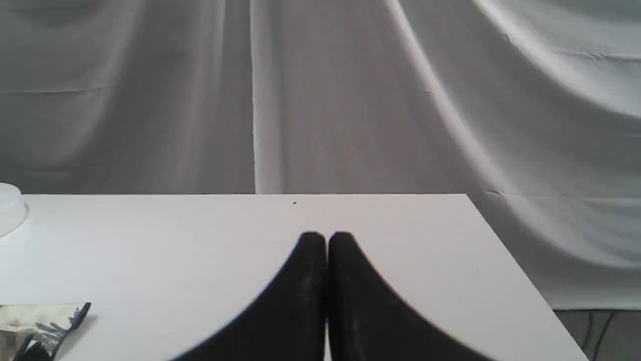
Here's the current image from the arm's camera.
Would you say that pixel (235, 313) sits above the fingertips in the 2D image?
No
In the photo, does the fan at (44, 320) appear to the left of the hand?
Yes
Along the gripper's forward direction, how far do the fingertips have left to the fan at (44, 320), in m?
0.250 metres
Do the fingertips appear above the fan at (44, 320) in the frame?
Yes
